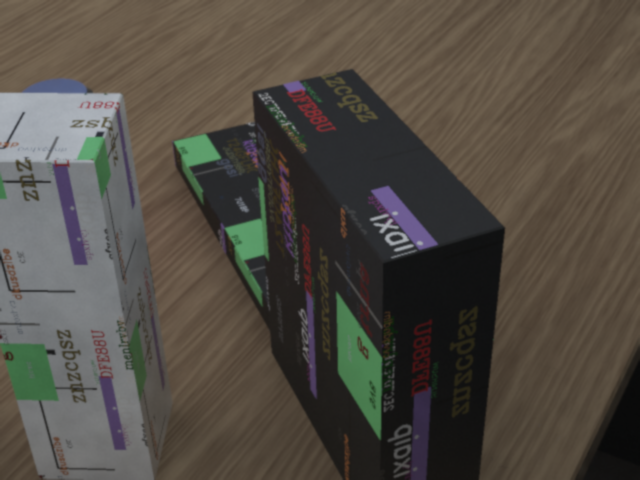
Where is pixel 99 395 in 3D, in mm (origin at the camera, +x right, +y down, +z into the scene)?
(-119, 84, 560)

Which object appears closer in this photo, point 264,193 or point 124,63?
point 264,193

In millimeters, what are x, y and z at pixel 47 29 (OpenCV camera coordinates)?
(-286, -221, 1083)

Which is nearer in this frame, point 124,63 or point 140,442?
point 140,442

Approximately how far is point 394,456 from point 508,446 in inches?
4.71

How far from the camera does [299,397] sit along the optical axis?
645 millimetres

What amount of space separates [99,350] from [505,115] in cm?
50.3

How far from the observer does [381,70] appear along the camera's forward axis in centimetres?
99.3

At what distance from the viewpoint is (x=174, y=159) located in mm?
864

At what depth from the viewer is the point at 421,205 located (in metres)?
0.476

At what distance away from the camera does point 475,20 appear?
107.4 cm

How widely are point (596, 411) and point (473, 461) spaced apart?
12.1 cm

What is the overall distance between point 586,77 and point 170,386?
52.6 centimetres

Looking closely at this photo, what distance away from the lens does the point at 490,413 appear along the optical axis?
638 mm

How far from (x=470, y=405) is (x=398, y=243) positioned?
0.118 m

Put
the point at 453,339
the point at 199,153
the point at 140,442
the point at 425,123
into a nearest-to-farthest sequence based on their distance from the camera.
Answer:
1. the point at 453,339
2. the point at 140,442
3. the point at 199,153
4. the point at 425,123

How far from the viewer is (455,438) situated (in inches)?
21.12

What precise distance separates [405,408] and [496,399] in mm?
158

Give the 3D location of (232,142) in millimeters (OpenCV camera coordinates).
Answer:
(-72, -80, 848)

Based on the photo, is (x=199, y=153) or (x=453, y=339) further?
(x=199, y=153)

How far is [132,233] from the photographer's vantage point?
54.0cm

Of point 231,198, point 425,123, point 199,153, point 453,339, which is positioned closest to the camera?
point 453,339

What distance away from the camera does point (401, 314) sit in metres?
0.467
